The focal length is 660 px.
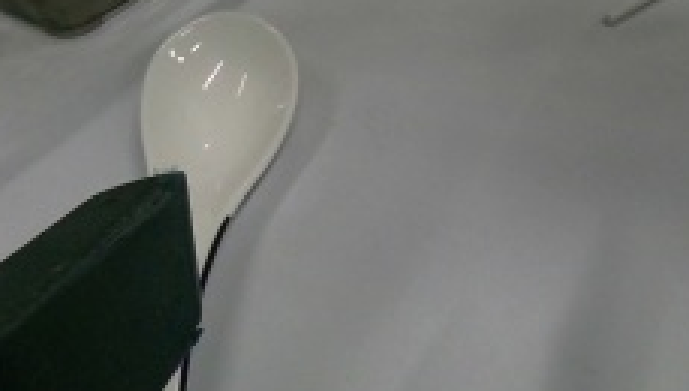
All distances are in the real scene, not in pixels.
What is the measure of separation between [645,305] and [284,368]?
0.298 feet

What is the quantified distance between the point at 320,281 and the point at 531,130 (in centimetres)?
8.3

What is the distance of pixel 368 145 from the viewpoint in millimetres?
198

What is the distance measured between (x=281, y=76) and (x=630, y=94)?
0.384ft

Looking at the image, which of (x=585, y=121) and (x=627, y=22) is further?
(x=627, y=22)

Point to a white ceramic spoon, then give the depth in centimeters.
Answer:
(215, 100), 20.0 centimeters

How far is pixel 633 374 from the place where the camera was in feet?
0.49

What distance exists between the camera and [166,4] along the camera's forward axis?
9.54 inches

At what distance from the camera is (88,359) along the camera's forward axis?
7.3cm

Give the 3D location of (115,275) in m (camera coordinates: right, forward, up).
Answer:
(-0.024, 0.076, -0.008)

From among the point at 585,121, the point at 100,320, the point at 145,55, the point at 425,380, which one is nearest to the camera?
the point at 100,320

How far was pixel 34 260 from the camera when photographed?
0.240ft

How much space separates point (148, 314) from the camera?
0.270 feet

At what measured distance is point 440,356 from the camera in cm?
15.5

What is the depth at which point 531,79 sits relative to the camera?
0.708 feet

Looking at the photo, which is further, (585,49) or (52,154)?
(585,49)

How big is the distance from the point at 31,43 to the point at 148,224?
176 millimetres

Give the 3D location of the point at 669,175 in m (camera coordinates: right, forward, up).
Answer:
(0.099, 0.187, 0.006)
